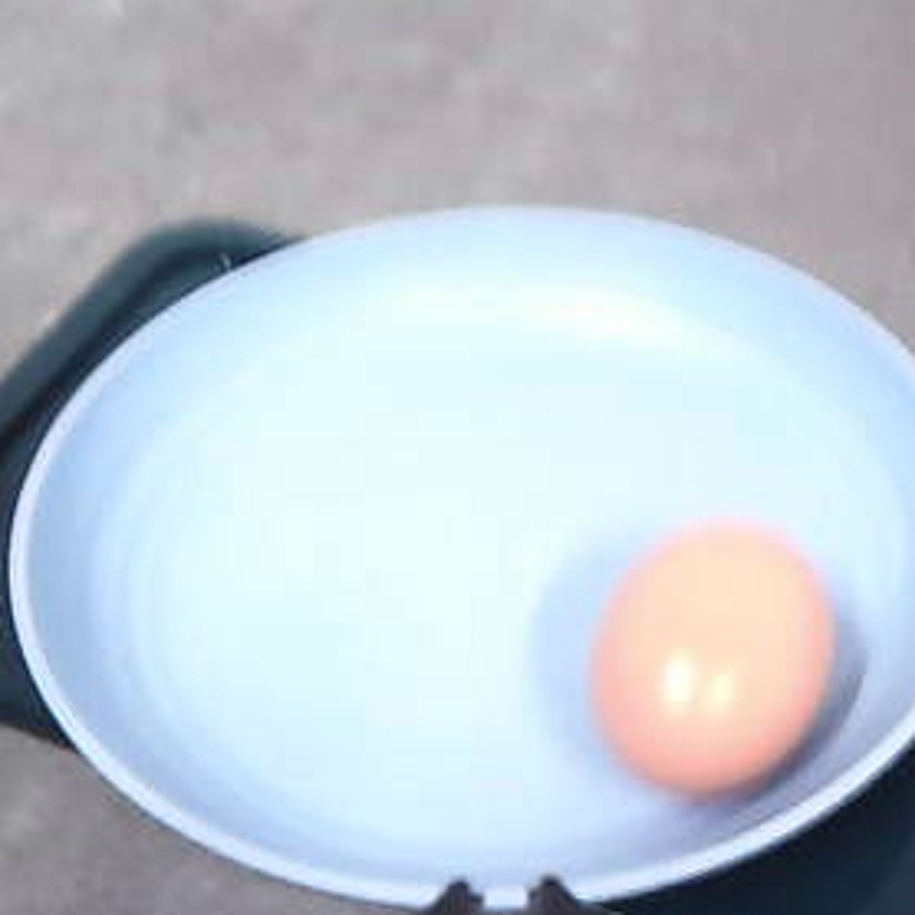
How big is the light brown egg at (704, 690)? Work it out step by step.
Real size: about 5.2 cm
Edges: (680, 791), (746, 526)
Size in pixels = sqrt((746 - 680)^2 + (791 - 526)^2) = 273 px
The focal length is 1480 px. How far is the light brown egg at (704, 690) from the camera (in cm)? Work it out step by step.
Distance from the camera = focal length * real size / size in pixels = 1480 * 5.2 / 273 = 28.2 cm
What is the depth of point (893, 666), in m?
0.288
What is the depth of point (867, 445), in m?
0.329
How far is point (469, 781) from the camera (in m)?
0.289
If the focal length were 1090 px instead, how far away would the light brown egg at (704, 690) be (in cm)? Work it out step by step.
Distance from the camera = focal length * real size / size in pixels = 1090 * 5.2 / 273 = 20.8 cm
